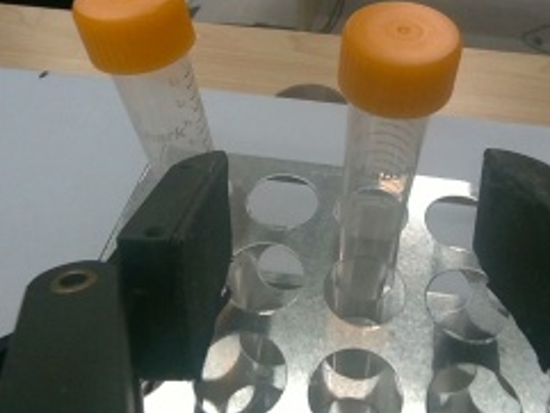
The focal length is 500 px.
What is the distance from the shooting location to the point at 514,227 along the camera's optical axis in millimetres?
84

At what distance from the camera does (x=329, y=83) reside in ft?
1.02

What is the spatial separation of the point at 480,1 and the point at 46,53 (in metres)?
1.70

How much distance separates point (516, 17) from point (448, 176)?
65.77 inches

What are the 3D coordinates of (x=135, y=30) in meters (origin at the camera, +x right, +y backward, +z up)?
(-0.025, -0.091, 0.032)

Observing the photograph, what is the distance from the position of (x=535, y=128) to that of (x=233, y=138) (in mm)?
157

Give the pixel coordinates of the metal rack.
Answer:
[475, 375]

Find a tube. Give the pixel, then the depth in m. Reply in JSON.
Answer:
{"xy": [384, 183], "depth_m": 0.103}

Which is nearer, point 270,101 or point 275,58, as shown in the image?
point 270,101

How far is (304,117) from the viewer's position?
0.857ft

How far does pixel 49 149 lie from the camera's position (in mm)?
254

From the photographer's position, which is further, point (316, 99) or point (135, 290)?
point (316, 99)

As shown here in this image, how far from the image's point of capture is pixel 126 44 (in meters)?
0.09

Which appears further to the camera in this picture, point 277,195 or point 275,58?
point 275,58

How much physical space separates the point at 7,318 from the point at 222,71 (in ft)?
0.64

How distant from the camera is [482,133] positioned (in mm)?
248

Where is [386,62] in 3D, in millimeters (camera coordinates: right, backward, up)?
(18, -77, 23)

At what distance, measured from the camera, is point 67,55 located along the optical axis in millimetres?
343

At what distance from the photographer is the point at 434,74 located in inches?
3.10
